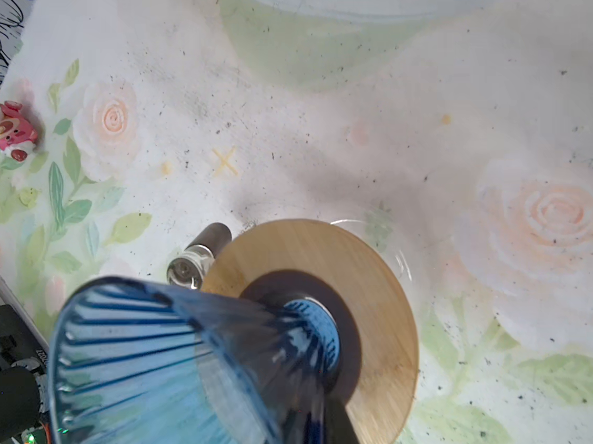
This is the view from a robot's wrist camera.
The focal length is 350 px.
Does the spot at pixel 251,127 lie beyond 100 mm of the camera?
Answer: yes
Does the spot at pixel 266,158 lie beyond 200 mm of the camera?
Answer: yes
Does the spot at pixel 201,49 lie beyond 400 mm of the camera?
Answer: no
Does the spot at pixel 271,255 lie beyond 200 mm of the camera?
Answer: no
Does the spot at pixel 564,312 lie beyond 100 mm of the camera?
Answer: yes
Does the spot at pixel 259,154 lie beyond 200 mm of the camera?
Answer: yes
